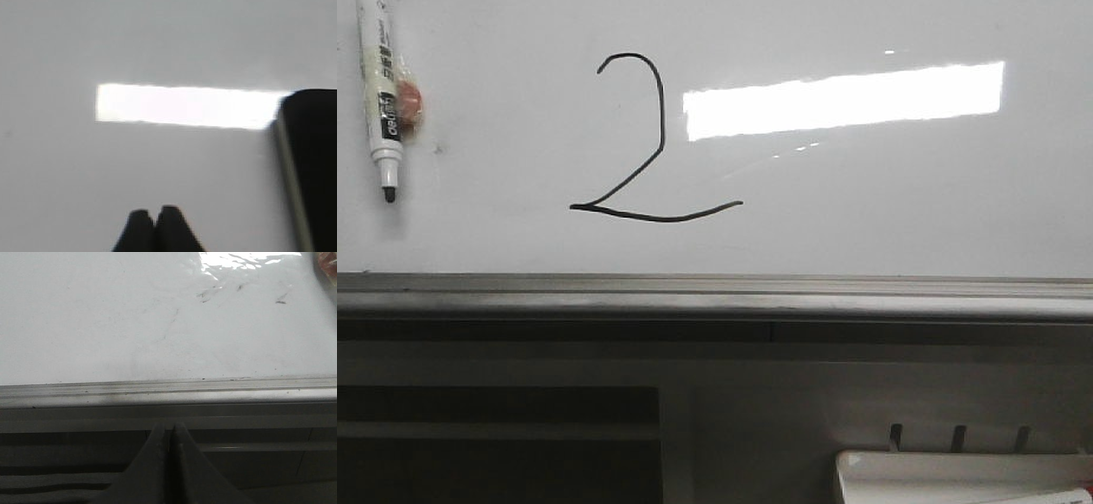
What's the camera's distance to point (32, 109)?
(1) 50.0 cm (2) 18.6 cm (3) 81.8 cm (4) 30.5 cm
Answer: (4)
What depth does the camera see point (165, 30) at?
(1) 16.8 cm (2) 33.5 cm (3) 66.8 cm
Answer: (2)
how far away is point (289, 105) from the camera in this shot
(1) 28.4 cm (2) 17.6 cm
Answer: (1)
From the camera, how far is point (132, 142)?
(1) 17.8 cm (2) 29.7 cm
Answer: (2)
What distance separates point (237, 186) from the camera?
(1) 28.8 cm (2) 59.7 cm
Answer: (1)
